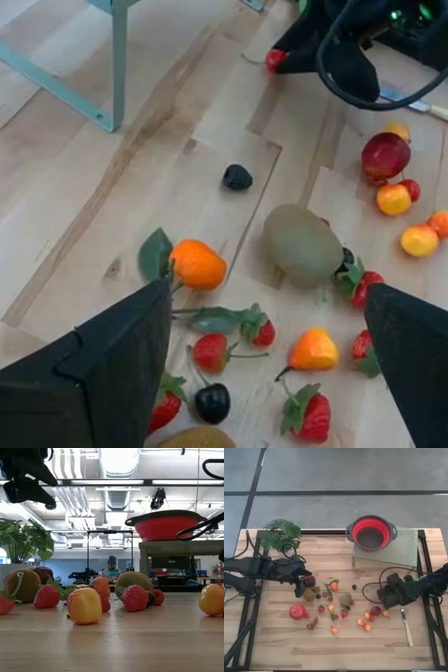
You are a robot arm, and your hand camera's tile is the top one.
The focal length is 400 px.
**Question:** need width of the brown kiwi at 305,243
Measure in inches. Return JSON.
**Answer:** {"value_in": 2.8}

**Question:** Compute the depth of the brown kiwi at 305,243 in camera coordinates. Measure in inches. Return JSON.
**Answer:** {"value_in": 12.6}

